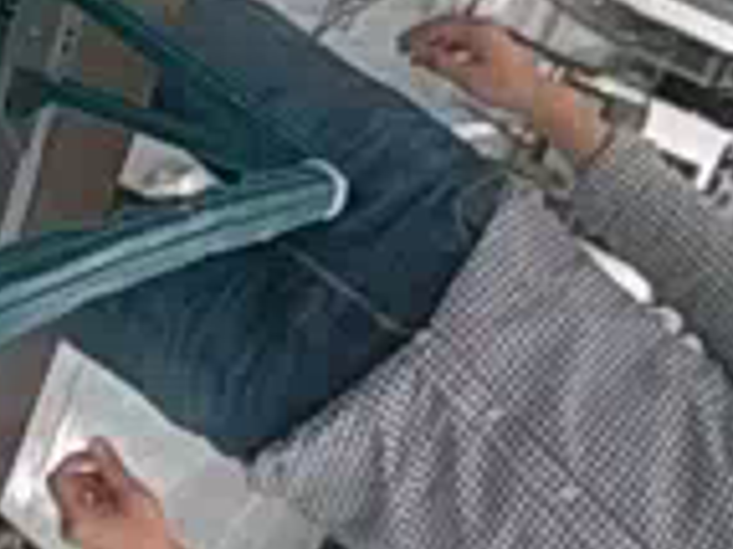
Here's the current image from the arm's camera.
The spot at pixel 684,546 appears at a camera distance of 956 mm.
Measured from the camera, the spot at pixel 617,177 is 1079 mm away.
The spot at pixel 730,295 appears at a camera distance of 1033 mm.
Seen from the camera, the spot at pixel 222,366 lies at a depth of 1059 mm.
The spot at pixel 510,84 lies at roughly 1081 mm from the camera.
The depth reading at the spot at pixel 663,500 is 970 mm.
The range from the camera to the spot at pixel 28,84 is 372 mm.
